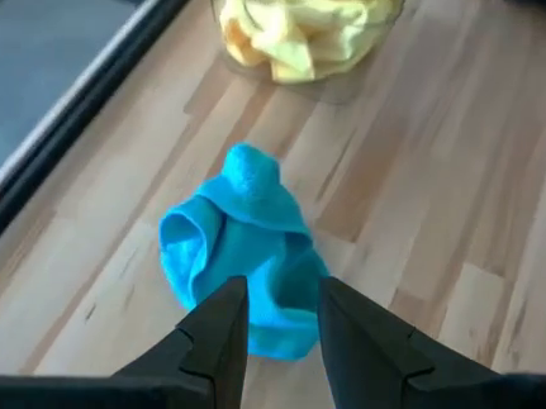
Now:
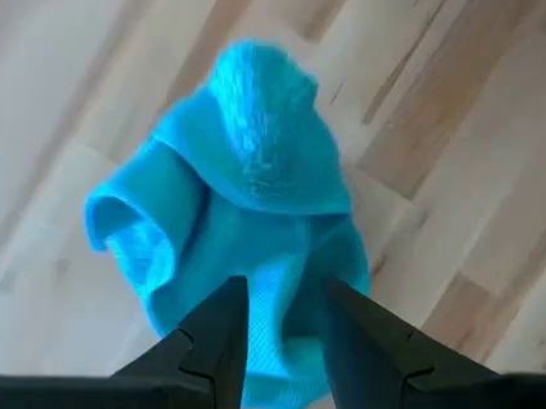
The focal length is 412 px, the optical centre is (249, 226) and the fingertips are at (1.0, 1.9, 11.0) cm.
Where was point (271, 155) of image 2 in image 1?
[257, 192]
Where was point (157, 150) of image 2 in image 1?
[196, 197]
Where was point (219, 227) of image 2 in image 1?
[232, 235]
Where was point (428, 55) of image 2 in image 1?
[350, 161]
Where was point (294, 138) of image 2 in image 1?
[269, 190]
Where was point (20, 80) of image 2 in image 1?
[109, 189]
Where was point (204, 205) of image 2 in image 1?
[223, 225]
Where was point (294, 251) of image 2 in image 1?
[277, 253]
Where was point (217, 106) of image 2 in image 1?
[226, 179]
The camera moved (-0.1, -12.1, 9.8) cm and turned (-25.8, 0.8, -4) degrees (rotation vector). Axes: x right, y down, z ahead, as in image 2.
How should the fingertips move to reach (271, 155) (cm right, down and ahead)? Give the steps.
Same point in image 1: (257, 192)
Lens distortion: small
Without the rotation = (257, 192) rotated by (25.8, -0.8, 4) degrees = (262, -16)
Disparity in y = -16 - 155 = -171 px
Pixels from centre = -16 - 226 = -242 px
Depth = (focal length · move down - pixels from centre · move ahead) / disparity = (412 · (-12.1) - (-242) · 9.8) / (-171) = (-4985.2 - (-2371.6)) / (-171) = -2613.6 / (-171) = 15.3 cm
Right of the camera = (x - centre x) · depth / focal length = (271 - 249) · 15.3 / 412 = 0.8 cm
Down from the camera = (y - centre y) · depth / focal length = (155 - 226) · 15.3 / 412 = -2.6 cm
Offset = (right, down, depth) - fingertips = (0.8, -2.6, 15.3) - (1.0, 1.9, 11.0) = (-0.2, -4.5, 4.3) cm
Between the fingers? no
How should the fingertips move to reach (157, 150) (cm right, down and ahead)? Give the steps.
Same point in image 1: (196, 197)
Lens distortion: small
Without the rotation = (196, 197) rotated by (25.8, -0.8, 4) degrees = (191, -15)
Disparity in y = -15 - 150 = -165 px
Pixels from centre = -15 - 226 = -241 px
Depth = (focal length · move down - pixels from centre · move ahead) / disparity = (412 · (-12.1) - (-241) · 9.8) / (-165) = (-4985.2 - (-2361.8)) / (-165) = -2623.4 / (-165) = 15.9 cm
Right of the camera = (x - centre x) · depth / focal length = (157 - 249) · 15.9 / 412 = -3.6 cm
Down from the camera = (y - centre y) · depth / focal length = (150 - 226) · 15.9 / 412 = -2.9 cm
Offset = (right, down, depth) - fingertips = (-3.6, -2.9, 15.9) - (1.0, 1.9, 11.0) = (-4.6, -4.8, 4.9) cm
Between the fingers? no
